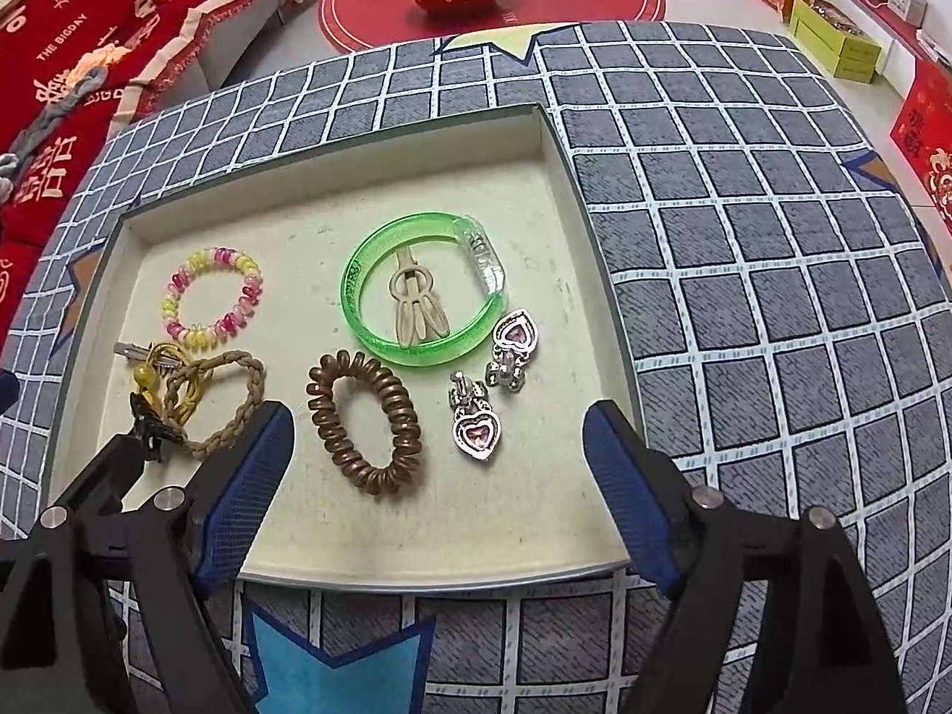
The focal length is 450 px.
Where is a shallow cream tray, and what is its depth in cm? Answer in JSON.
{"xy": [527, 513], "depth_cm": 14.9}
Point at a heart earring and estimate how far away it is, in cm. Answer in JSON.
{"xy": [474, 419], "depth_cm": 16.8}
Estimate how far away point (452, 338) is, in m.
0.17
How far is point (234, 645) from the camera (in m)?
0.14
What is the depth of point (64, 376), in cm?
19.3
